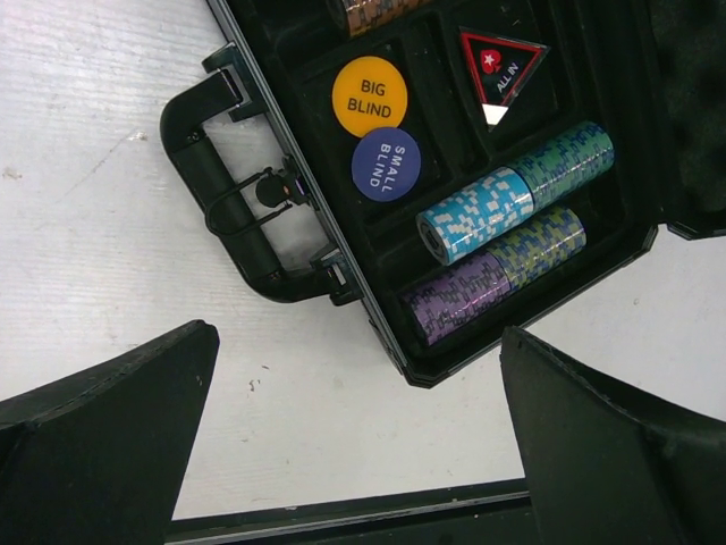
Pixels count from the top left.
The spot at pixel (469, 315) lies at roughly 328 mm from the camera.
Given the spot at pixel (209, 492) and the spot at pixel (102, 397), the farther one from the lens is the spot at pixel (209, 492).
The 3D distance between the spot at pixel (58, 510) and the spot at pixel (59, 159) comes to 254 mm.
